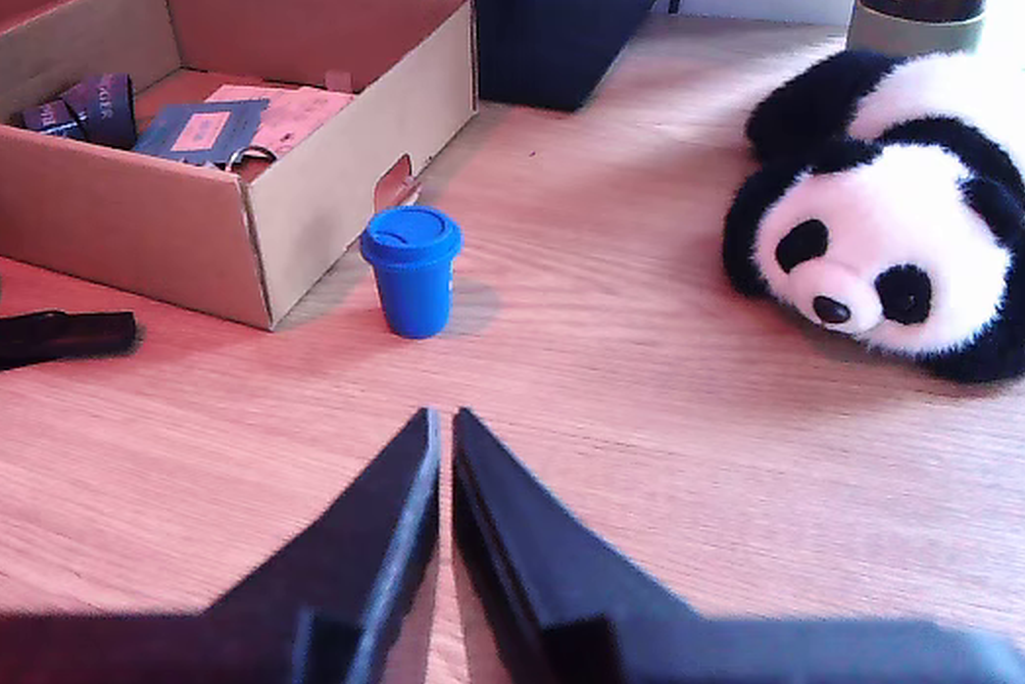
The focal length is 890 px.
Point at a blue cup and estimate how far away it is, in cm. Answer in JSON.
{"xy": [410, 244], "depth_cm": 31.5}
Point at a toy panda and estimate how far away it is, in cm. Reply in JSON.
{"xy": [890, 214], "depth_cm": 28.5}
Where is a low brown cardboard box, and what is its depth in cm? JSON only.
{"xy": [206, 240], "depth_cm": 32.7}
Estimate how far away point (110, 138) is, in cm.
46.0
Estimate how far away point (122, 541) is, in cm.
26.8
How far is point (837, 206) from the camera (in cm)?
29.6
